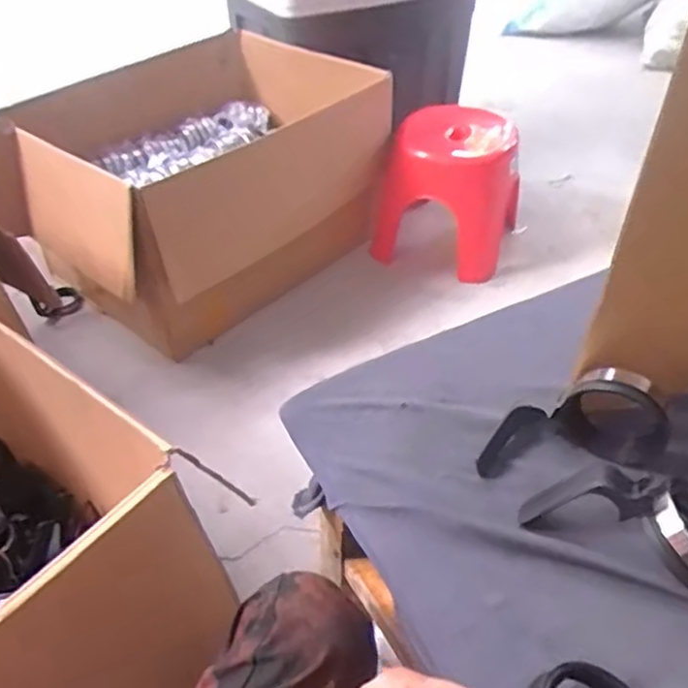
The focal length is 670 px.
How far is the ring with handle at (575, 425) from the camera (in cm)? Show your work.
Edges: (483, 448), (669, 435)
Physical size ≈ 13.4 cm
Apparent size = √((669 - 483)² + (448 - 435)²) = 186 px
Depth = focal length × physical size / apparent size = 670 × 13.4 / 186 = 48.3 cm
